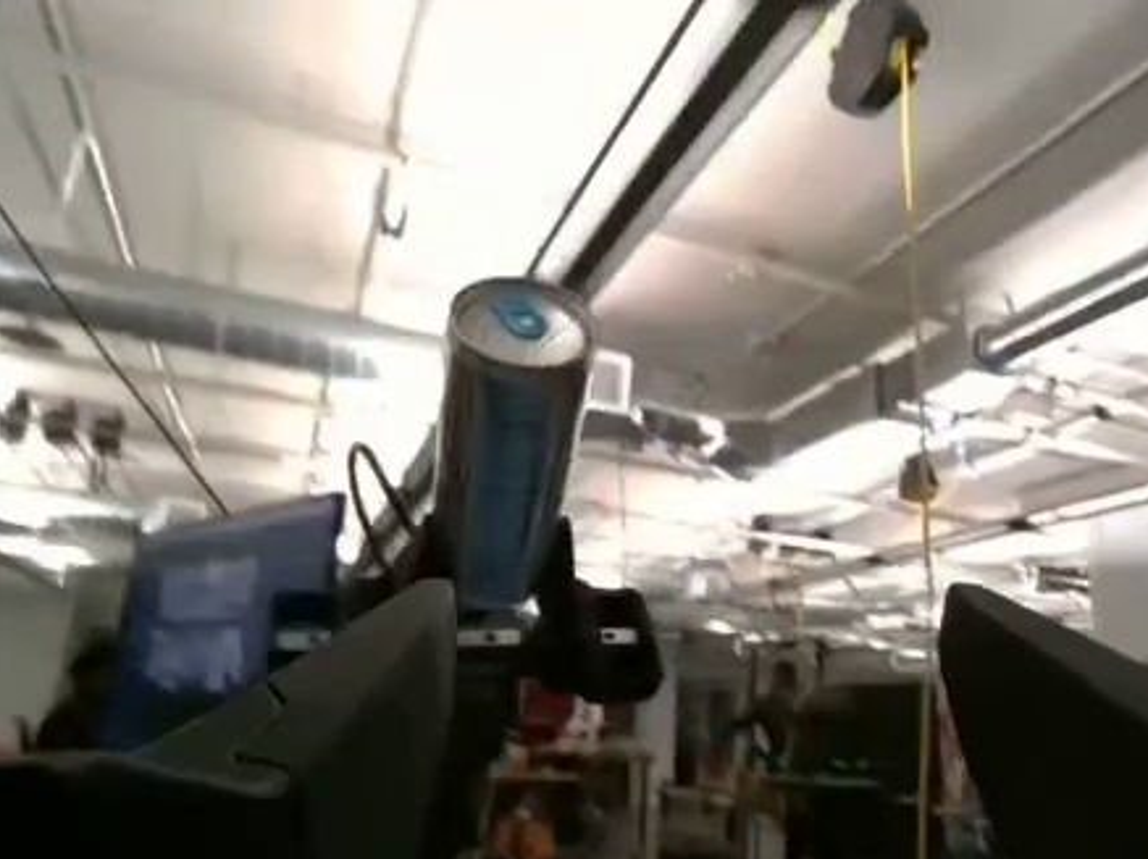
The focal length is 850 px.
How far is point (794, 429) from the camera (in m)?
4.314
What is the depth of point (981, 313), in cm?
337.0
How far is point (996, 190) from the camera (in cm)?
274.6
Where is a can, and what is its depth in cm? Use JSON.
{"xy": [524, 476], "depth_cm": 31.7}
